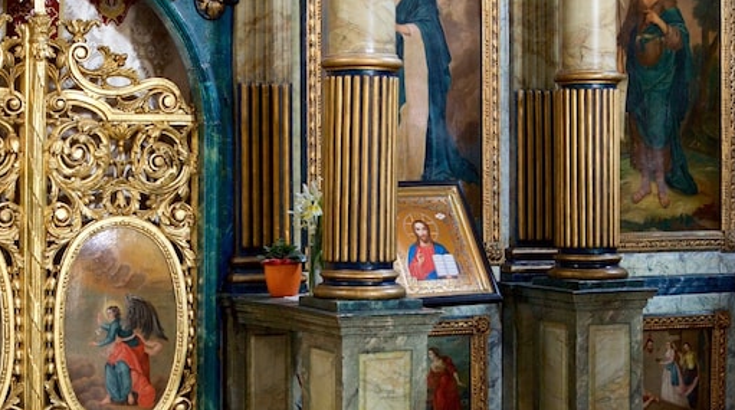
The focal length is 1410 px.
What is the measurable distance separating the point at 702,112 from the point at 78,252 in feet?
14.4

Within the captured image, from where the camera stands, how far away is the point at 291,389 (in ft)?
26.6

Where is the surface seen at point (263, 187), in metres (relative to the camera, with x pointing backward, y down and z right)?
(-8.21, -0.10, -0.60)

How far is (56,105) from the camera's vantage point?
7970 mm

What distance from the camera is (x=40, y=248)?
25.9 feet

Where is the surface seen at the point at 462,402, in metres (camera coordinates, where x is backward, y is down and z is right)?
(-8.93, 1.25, 0.60)

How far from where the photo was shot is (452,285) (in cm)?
882

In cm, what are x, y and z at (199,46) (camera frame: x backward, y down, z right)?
(-818, -92, -98)

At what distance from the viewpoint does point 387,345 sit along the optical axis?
22.9 ft

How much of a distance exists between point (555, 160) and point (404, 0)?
1360 millimetres

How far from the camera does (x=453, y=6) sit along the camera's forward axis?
8.94 meters

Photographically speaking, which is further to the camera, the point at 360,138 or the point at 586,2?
the point at 586,2

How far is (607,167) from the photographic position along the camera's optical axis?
8404 mm

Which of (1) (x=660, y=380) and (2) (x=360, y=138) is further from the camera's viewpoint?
(1) (x=660, y=380)

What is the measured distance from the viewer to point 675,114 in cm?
966

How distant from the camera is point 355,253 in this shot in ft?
23.0

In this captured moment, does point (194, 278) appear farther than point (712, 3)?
No

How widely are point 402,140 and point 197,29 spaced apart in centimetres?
147

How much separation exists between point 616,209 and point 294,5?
2.27 meters

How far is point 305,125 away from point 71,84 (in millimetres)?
1406

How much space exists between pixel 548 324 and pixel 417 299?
176cm
